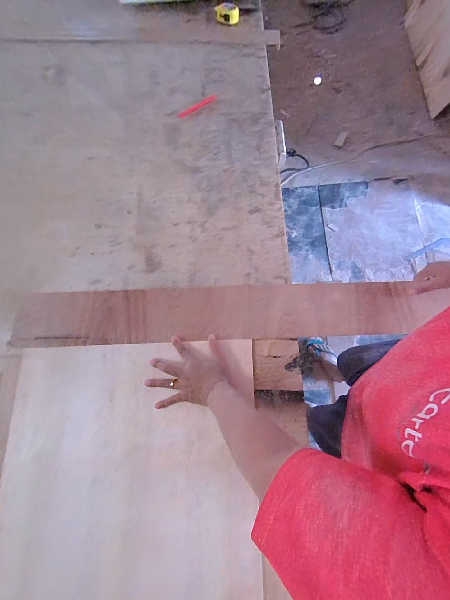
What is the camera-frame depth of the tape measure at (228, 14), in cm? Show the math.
Edges: (215, 13), (239, 13)
Real size parallel to the image plane ≈ 8.4 cm
Apparent size = 239 − 215 = 24 px
Focal length ≈ 240 px
Distance = focal length × real size ÷ apparent size = 240 × 8.4 ÷ 24 = 84.0 cm
